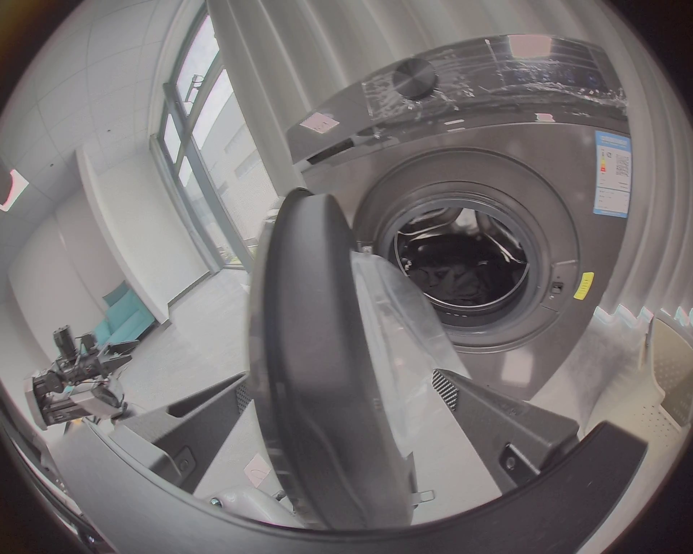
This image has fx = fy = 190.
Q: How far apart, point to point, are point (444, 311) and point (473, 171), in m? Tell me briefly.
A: Around 0.348 meters.
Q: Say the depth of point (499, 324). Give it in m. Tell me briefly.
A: Roughly 0.321 meters.
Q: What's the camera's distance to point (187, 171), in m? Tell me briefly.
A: 1.973 meters or so.
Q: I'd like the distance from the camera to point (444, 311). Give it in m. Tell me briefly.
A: 0.451 meters.
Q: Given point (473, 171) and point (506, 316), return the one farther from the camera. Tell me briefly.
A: Point (506, 316) is the farther one.
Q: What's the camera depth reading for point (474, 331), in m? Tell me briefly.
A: 0.369 meters, roughly.
